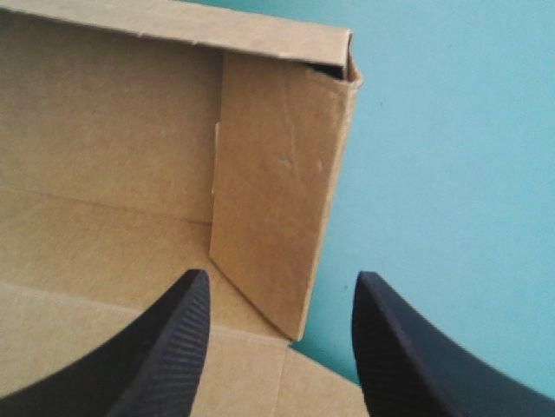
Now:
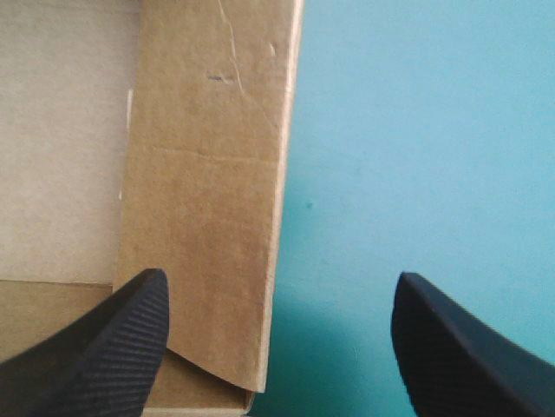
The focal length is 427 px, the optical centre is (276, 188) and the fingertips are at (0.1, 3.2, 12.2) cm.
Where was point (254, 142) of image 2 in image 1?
[303, 214]
